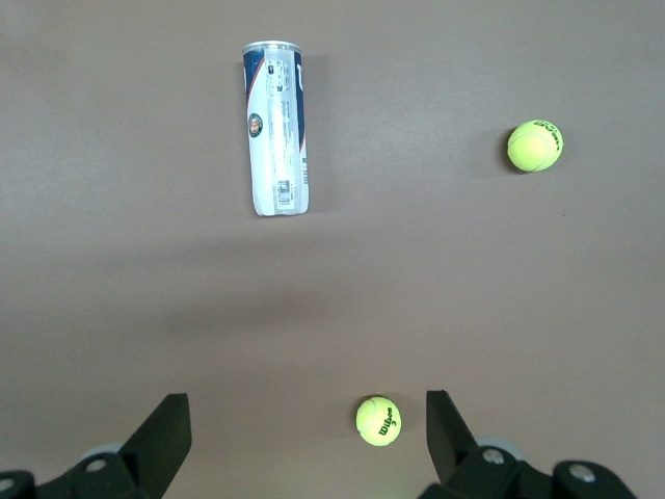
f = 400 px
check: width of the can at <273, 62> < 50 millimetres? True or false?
false
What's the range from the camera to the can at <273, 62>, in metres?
Depth: 0.483 metres.
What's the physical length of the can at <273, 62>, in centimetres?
My estimate is 21.0 centimetres.
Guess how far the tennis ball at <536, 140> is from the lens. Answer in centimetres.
50.8 centimetres from the camera.
